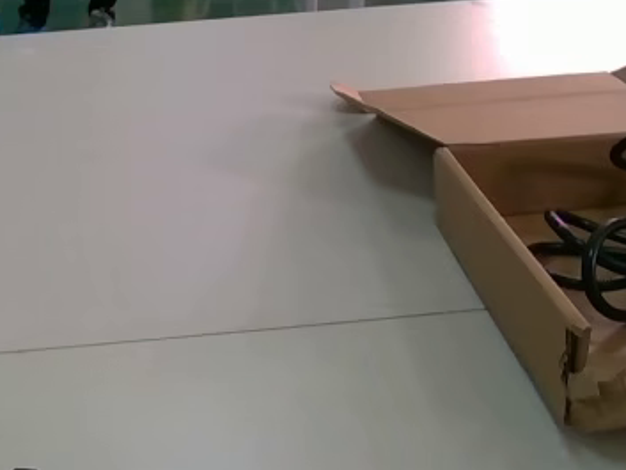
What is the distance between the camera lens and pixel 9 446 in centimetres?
32.4

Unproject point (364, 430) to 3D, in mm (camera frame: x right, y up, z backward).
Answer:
(23, -91, -335)

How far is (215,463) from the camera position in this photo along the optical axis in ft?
1.042

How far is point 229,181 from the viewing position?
1.763 feet

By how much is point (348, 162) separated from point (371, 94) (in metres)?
0.087

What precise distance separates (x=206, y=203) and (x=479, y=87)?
264mm

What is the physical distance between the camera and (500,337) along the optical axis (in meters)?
0.385

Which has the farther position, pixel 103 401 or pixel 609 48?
pixel 609 48

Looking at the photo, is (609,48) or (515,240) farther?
(609,48)

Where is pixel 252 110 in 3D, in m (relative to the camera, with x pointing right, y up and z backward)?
(-0.058, 0.117, -0.650)

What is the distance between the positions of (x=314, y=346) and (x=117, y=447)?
115 mm

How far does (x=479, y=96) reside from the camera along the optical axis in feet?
1.948

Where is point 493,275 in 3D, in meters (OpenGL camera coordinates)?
(0.094, -0.021, -0.381)

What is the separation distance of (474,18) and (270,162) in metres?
0.442

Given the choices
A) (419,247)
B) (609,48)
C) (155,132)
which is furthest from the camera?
(609,48)

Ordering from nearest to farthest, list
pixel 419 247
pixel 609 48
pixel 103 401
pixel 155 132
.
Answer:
pixel 103 401, pixel 419 247, pixel 155 132, pixel 609 48

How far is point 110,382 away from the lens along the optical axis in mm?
359

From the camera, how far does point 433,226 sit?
18.89 inches

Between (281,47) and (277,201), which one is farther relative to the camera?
(281,47)

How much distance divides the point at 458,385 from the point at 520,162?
170mm

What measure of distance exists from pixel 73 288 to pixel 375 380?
0.197 m

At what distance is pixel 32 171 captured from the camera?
556mm

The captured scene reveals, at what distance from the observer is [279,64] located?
29.74 inches
